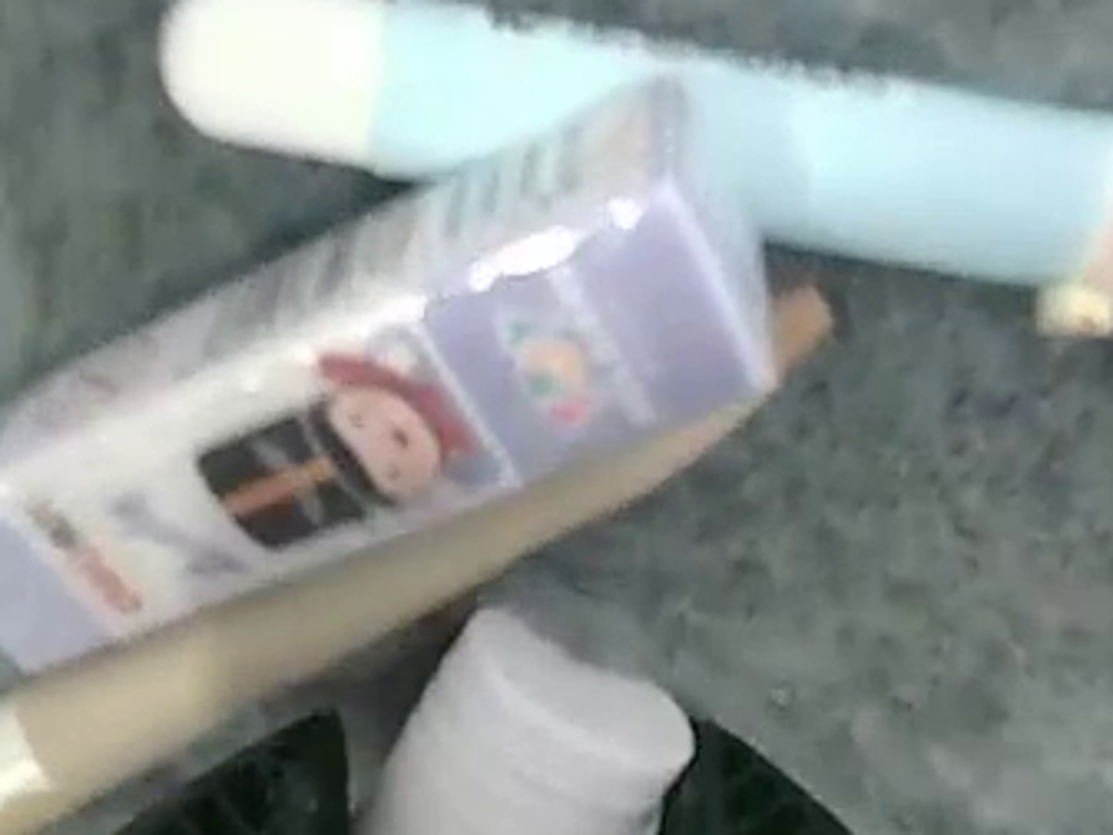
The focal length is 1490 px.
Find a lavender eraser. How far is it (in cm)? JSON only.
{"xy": [551, 306], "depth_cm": 9.4}
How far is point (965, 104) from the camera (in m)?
0.103
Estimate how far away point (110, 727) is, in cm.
11.8
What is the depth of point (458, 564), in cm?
11.4
